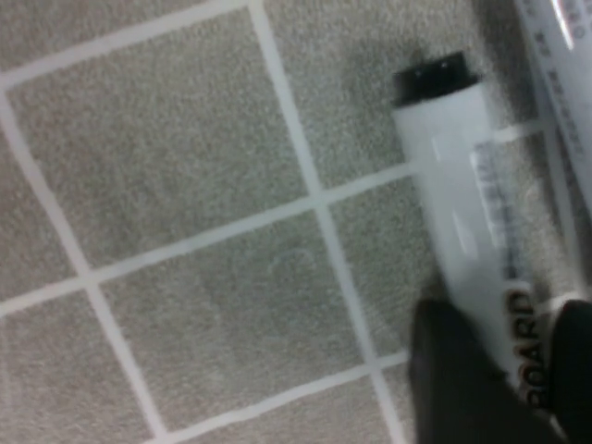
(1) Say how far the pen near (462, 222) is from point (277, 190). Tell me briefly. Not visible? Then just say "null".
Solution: ~3.5 centimeters
